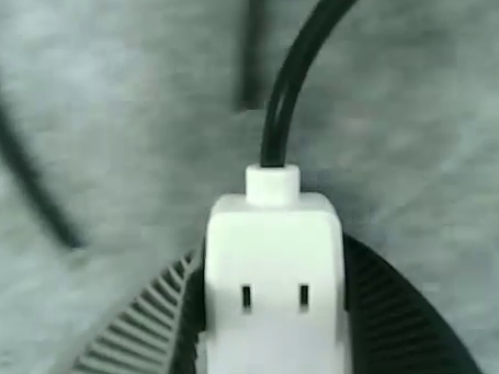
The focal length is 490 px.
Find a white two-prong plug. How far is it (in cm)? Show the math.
Pixel: (273, 270)
Opposite edges: (205, 296), (342, 293)
Size in pixels = sqrt((342 - 205)^2 + (296 - 293)^2) = 137 px
Physical size: about 2.8 cm
Depth = focal length * physical size / size in pixels = 490 * 2.8 / 137 = 10.0 cm
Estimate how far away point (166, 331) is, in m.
0.088
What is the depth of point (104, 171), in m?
0.113
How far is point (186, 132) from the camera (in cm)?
11.0
